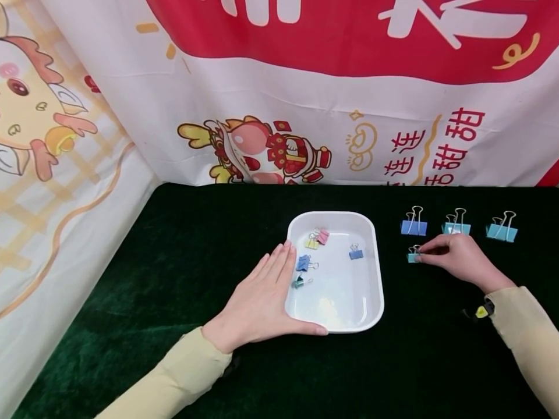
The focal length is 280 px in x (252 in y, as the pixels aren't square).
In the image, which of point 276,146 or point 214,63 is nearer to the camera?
point 214,63

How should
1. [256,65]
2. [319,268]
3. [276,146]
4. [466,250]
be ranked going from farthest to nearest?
[276,146]
[319,268]
[256,65]
[466,250]

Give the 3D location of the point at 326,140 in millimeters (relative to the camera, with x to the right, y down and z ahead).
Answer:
(100, -162, 586)

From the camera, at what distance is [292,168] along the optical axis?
2.317 feet

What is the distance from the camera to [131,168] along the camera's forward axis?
68.2cm

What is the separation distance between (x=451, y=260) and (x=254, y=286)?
0.331 m

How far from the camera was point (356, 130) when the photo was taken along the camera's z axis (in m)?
0.552

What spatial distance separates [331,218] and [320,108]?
9.59 inches

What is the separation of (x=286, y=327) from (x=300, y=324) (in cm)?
2.0

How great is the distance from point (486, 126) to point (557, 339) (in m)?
0.406

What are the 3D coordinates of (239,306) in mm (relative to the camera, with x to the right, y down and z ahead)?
(-55, 152, 408)

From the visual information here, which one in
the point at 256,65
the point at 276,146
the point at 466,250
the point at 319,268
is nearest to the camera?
the point at 466,250

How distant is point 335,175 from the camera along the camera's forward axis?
672 mm

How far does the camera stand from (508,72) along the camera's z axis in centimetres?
41.8

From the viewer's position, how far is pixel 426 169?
0.608 m

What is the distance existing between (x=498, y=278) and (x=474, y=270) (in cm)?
3.5

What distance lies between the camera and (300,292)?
1.661 ft

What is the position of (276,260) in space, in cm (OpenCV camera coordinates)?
(-0.3, 9.5, 48.0)

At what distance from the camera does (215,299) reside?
532 millimetres

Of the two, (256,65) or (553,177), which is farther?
(553,177)

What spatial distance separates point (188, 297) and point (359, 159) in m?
0.466

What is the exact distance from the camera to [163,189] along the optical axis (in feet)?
2.529

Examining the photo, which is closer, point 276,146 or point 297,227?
point 297,227
